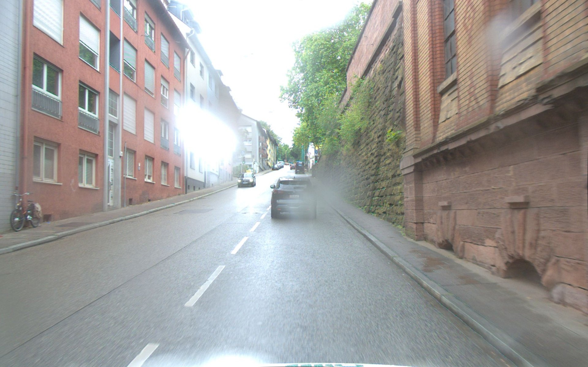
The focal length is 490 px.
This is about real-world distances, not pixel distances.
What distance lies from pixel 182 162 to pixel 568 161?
115ft

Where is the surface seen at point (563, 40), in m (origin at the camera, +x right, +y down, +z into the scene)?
(3.12, -1.58, 5.84)

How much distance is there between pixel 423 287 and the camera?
747 cm

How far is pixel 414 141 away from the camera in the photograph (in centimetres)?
1242

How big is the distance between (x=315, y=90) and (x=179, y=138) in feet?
85.2

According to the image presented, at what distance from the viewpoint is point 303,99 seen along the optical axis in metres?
63.6

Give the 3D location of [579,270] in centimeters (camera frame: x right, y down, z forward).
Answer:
(320, 98, 564)

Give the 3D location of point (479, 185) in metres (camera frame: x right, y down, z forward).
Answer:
(3.10, 0.08, 8.47)

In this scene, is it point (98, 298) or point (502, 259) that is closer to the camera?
point (98, 298)

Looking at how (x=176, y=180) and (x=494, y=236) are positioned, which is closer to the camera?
(x=494, y=236)

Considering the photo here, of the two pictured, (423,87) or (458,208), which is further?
(423,87)

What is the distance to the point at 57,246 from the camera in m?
13.5

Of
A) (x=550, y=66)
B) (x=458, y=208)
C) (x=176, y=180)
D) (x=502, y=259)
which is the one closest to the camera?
(x=550, y=66)

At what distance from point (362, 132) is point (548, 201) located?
67.1 feet

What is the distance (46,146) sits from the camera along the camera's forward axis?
1789 cm

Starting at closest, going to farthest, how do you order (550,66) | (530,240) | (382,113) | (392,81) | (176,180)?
(550,66), (530,240), (392,81), (382,113), (176,180)

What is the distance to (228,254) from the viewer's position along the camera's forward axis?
1063 centimetres

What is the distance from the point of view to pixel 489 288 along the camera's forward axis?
6.85 meters

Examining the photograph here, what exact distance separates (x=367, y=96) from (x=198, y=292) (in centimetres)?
2128

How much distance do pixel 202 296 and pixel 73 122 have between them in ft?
50.1

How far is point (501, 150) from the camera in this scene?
24.9ft

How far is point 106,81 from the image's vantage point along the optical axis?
23.0 meters

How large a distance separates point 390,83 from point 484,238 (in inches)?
547
